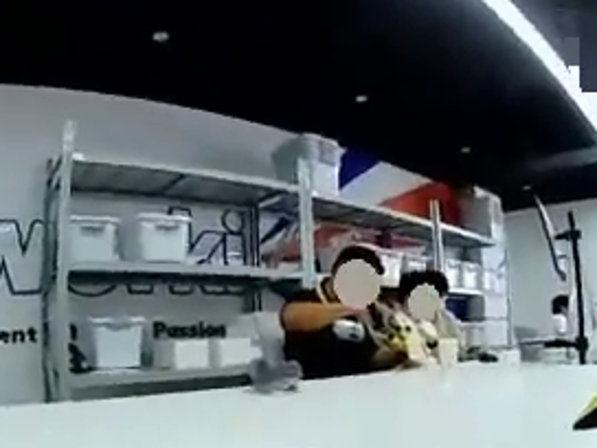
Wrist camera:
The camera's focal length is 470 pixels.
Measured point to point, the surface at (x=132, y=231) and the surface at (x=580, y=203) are 18 feet apart.
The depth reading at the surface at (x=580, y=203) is 18 feet.
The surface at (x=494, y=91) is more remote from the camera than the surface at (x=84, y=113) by 3 feet.
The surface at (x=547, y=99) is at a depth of 12 feet.
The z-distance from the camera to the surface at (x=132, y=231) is 8 feet.
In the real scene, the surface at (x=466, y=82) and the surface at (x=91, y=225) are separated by 10 feet, point to point.
